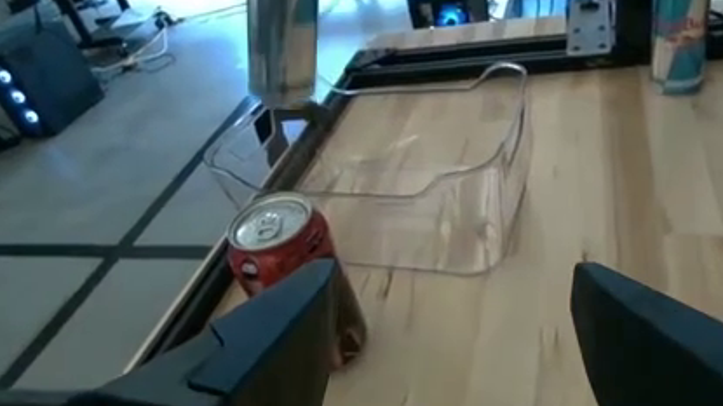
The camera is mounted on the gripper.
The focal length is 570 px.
Q1. The point at (582, 115) closer than 30 centimeters to the lens? (yes/no)
A1. no

Q2. How far away does the point at (171, 370) sit from the point where this was shot? Tell me briefly.
A2. It's roughly 6.6 centimeters from the lens.

Q3. How far does the camera sit from the point at (448, 6)? Tell me briefly.
A3. Estimated at 212.3 centimeters.

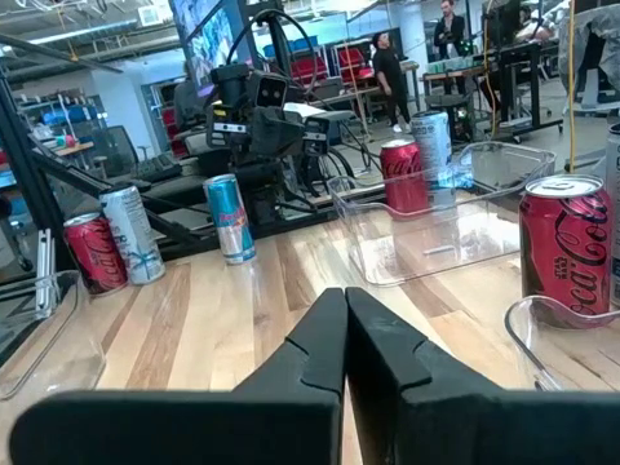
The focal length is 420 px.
Q4. The point at (421, 38) closer than 200 centimeters to the lens? (yes/no)
A4. no

Q5. How far away does the point at (159, 189) sit from the point where this was shot? Tell me briefly.
A5. It's roughly 109.6 centimeters from the lens.

Q6. How far does the camera sit from the point at (589, 304)? Tell me briefly.
A6. Estimated at 34.2 centimeters.

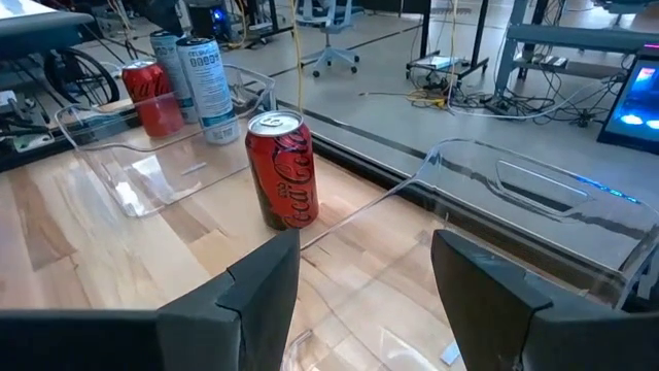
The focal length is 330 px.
Q7. The point at (524, 28) closer than 100 centimeters to the lens? (yes/no)
A7. no

Q8. How far away does the point at (229, 123) sit from the point where this was shot? Tell me briefly.
A8. It's roughly 46.0 centimeters from the lens.

Q9. How far does the camera sit from the point at (413, 213)? Tell me briefly.
A9. Estimated at 39.0 centimeters.

